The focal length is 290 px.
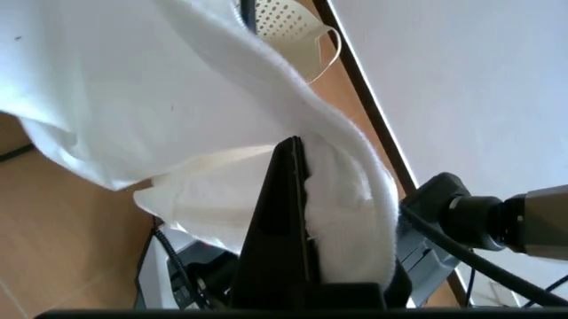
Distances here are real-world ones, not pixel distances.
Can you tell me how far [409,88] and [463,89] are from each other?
0.24 meters

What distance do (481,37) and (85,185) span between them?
1.53 metres

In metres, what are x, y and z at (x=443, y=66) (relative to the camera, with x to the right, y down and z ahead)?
(0.656, -0.384, 1.180)

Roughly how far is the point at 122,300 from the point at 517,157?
1603 mm

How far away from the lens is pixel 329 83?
1.54 m

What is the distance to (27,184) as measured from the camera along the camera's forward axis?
1.01 m

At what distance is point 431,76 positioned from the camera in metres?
1.24

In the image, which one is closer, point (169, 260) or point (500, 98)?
point (169, 260)

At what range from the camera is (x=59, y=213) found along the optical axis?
1.03 meters

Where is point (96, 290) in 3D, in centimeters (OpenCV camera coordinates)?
(-66.8, 46.9, 103.2)

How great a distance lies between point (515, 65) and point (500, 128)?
0.825 ft

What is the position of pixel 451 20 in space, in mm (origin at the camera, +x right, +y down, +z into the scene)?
(627, -518, 1071)

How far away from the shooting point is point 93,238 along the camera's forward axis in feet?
3.48

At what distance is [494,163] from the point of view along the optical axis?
1226mm

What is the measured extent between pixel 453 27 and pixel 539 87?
355mm

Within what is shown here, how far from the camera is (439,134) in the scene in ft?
4.45

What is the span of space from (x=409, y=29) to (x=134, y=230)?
1.38 meters

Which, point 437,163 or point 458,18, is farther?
point 437,163

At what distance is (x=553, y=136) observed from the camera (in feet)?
3.30

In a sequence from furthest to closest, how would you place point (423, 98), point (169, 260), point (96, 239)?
1. point (423, 98)
2. point (96, 239)
3. point (169, 260)

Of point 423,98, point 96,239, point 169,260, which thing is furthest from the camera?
point 423,98

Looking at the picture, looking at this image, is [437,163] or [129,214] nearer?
[129,214]

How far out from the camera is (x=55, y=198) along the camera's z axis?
1037 millimetres
